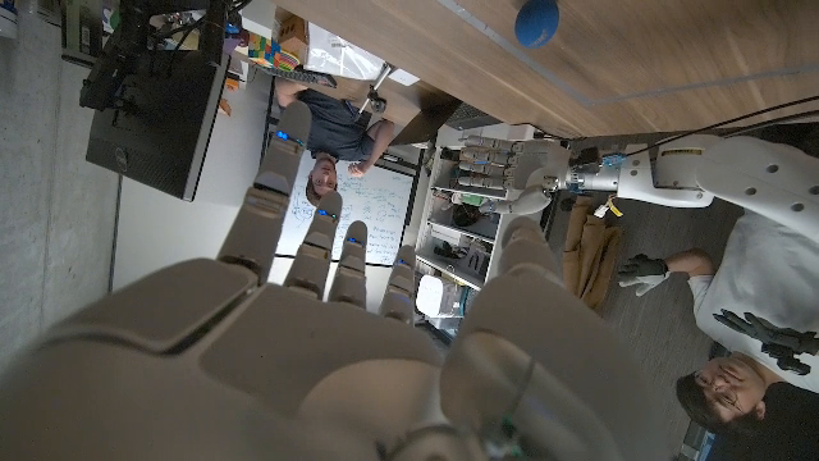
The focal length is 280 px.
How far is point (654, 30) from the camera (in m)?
0.395
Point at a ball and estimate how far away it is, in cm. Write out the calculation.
Pixel: (535, 21)
Edges: (515, 24), (558, 24)
Size in the image = 558 − 515 = 43 px
Real size ≈ 5.5 cm
Depth = focal length × real size / size in the image = 280 × 5.5 / 43 = 35.8 cm
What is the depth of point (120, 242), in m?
1.818
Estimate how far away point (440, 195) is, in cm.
263.4
